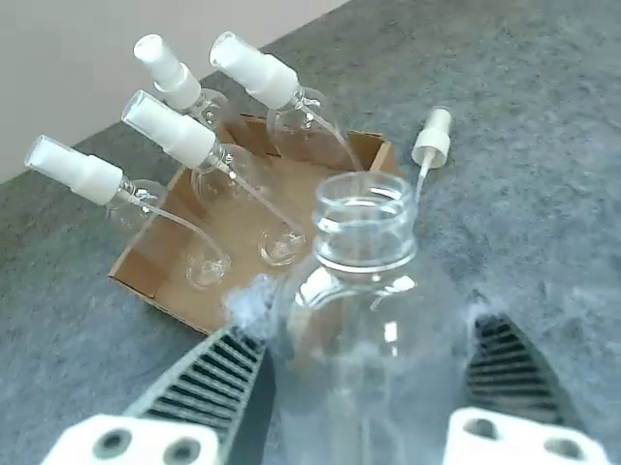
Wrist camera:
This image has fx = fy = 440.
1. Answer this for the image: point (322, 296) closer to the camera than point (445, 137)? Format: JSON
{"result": true}
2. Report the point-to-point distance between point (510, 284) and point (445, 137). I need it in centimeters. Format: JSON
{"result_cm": 10.6}
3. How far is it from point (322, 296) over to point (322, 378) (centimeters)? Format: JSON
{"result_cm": 2.2}
